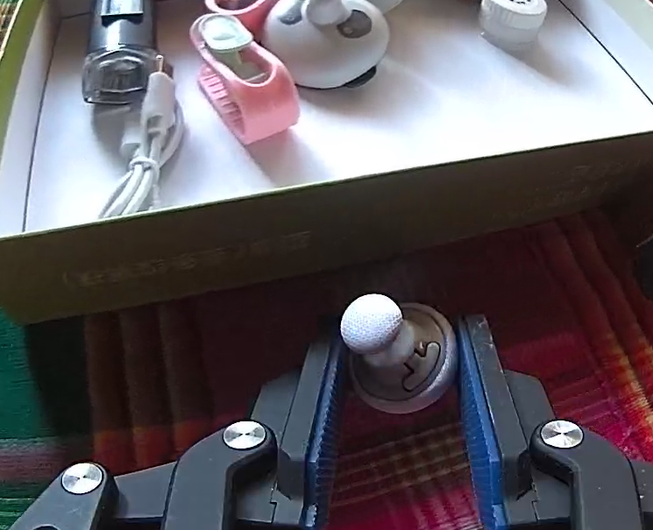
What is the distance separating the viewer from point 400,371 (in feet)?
0.355

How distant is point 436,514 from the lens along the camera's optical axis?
0.362 ft

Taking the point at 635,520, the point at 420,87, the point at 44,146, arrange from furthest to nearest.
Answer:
the point at 420,87 > the point at 44,146 > the point at 635,520

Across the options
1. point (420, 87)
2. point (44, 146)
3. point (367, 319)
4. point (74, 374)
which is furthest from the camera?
point (420, 87)

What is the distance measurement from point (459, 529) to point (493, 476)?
47 millimetres

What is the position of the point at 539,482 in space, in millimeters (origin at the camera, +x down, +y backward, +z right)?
(33, -72, 30)

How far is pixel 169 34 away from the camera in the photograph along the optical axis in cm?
18.8

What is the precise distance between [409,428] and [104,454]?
7.2 centimetres

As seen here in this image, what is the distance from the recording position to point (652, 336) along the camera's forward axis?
13.5 centimetres

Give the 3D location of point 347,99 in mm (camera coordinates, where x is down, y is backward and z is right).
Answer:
(-55, -175, 6)

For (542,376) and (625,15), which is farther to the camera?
(625,15)

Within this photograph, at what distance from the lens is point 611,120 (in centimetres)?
18.0

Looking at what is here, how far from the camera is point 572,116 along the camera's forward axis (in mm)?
180

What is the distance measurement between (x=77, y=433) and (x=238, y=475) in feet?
0.208

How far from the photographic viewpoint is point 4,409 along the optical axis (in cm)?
11.6

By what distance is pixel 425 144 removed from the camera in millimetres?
167

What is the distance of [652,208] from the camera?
136mm

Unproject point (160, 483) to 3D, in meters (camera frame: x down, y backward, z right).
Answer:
(0.034, -0.076, -0.026)

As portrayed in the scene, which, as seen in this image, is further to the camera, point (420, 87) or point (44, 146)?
point (420, 87)

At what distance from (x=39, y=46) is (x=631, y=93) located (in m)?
0.234

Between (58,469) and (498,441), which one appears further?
(58,469)

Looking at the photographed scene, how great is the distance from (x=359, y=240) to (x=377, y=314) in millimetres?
33
